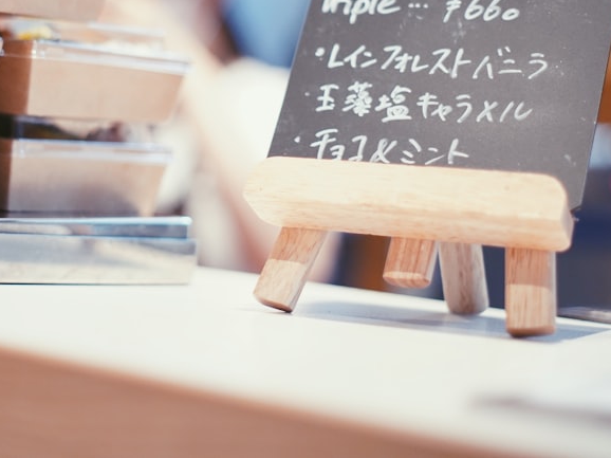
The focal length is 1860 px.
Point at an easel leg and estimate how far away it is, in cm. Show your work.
Location: (530, 292)
Opposite edges: (529, 250), (531, 334)
Span in the image = √((531 - 529)² + (334 - 250)²) = 84 px
Physical span ≈ 3.1 cm
Distance from the camera = focal length · physical span / span in the image = 1860 · 3.1 / 84 = 68.6 cm
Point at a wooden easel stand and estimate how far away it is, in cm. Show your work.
Location: (419, 230)
Opposite edges: (251, 204), (565, 249)
Span in the image = √((565 - 251)² + (249 - 204)²) = 317 px
Physical span ≈ 11.7 cm
Distance from the camera = focal length · physical span / span in the image = 1860 · 11.7 / 317 = 68.6 cm
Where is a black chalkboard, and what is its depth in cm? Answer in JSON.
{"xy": [466, 5], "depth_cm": 75.1}
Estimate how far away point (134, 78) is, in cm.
81.9
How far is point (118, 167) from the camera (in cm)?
82.3
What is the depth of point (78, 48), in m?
0.80
